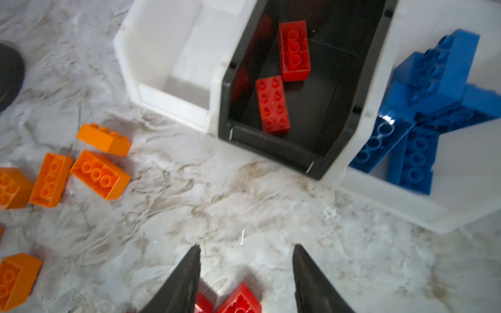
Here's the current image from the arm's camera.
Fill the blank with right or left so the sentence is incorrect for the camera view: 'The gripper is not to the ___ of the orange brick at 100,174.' Right.
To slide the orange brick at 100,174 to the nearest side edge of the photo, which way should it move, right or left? Left.
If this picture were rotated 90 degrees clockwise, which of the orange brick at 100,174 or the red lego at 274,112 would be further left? The orange brick.
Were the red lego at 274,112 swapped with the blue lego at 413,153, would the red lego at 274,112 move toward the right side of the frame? Yes.
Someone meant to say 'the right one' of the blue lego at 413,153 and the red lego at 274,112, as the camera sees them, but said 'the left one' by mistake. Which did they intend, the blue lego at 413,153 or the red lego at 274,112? The blue lego.
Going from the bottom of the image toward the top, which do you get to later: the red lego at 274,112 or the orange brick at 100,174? The red lego.
